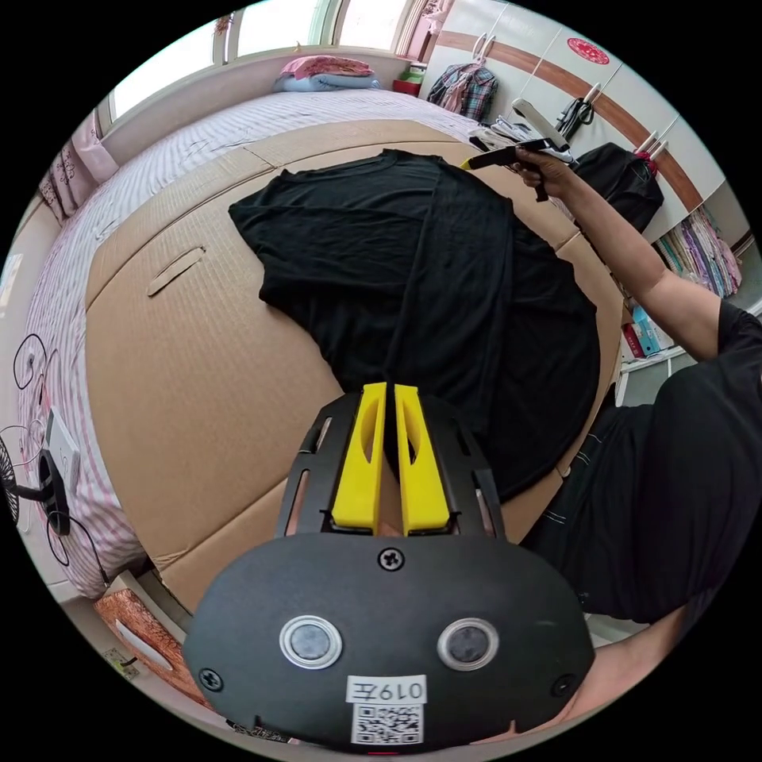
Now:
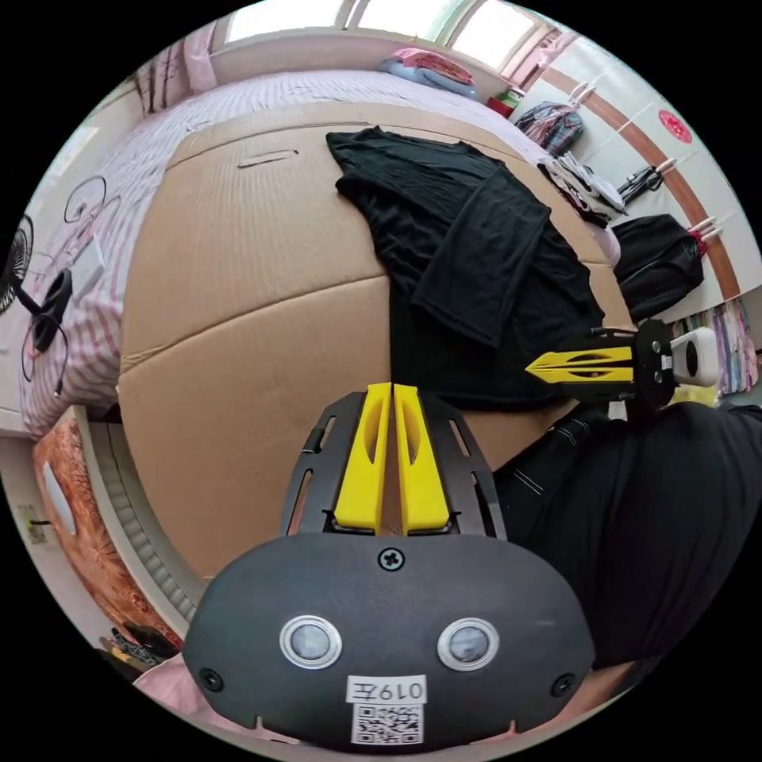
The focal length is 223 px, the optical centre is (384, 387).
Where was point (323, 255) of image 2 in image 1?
[286, 417]
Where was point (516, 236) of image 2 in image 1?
[487, 264]
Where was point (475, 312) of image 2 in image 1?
[473, 414]
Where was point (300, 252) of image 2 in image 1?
[260, 421]
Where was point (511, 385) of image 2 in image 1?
[525, 467]
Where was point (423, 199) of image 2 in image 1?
[371, 270]
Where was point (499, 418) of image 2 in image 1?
[518, 498]
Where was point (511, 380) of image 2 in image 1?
[523, 462]
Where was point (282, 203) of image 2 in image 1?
[211, 348]
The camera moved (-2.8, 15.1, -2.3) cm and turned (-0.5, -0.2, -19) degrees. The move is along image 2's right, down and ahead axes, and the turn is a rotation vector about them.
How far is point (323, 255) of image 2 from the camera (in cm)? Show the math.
In image 1: (286, 417)
Lens distortion: too large to triangulate
Depth by eye ≈ 23.3 cm
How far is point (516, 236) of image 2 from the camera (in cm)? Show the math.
In image 1: (487, 264)
Lens distortion: too large to triangulate
Depth by eye ≈ 30.2 cm
